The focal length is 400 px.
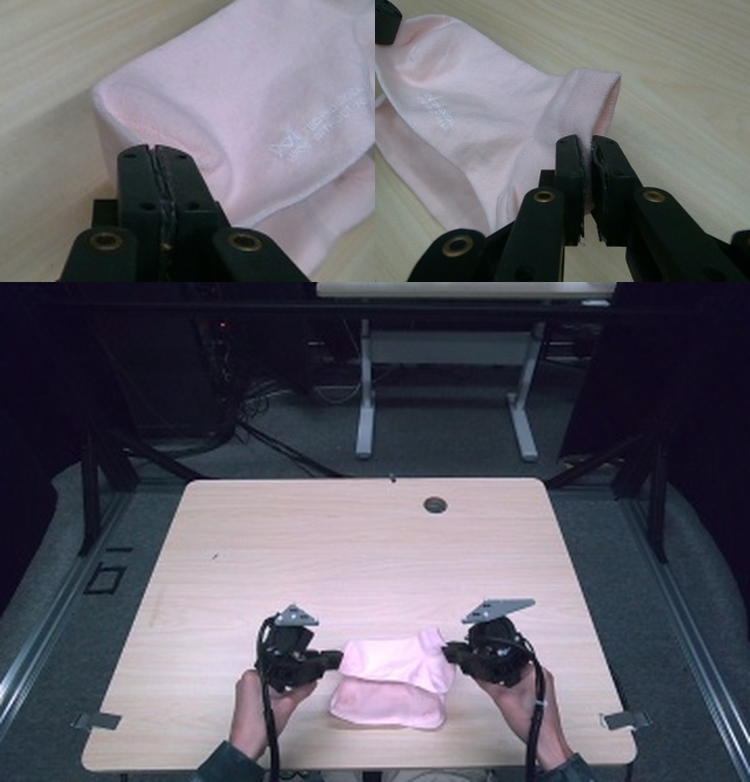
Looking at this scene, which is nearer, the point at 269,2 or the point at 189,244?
the point at 189,244

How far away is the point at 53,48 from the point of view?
19.4cm

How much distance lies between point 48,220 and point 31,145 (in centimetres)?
3.5

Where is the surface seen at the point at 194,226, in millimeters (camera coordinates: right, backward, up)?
(1, -78, -16)

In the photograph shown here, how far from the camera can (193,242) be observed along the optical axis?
7.7 cm

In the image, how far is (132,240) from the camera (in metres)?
0.069

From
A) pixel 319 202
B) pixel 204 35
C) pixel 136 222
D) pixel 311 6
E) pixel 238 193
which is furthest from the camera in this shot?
pixel 319 202

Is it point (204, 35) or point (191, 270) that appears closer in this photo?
point (191, 270)

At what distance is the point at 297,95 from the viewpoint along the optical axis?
0.167 m

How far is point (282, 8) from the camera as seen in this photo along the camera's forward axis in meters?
0.183

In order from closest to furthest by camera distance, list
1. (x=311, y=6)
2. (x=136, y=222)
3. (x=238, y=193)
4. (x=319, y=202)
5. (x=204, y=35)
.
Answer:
(x=136, y=222), (x=238, y=193), (x=204, y=35), (x=311, y=6), (x=319, y=202)

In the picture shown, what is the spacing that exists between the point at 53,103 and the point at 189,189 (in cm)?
11.8

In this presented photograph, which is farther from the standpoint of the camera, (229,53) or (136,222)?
(229,53)

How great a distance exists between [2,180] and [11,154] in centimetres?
1.2

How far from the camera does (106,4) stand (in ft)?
0.726

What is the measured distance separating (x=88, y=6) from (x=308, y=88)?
0.403ft

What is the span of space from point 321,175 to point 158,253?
3.71 inches

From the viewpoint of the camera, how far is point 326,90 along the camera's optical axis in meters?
0.170

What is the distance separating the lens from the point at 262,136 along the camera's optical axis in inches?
5.96

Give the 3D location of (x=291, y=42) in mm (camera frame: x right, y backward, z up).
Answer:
(42, -178, 41)

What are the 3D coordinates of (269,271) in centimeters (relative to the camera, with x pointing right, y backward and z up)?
(1.3, -6.6, -2.1)

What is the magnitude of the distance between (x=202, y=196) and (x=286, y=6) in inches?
5.05

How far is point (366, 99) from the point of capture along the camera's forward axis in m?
0.174
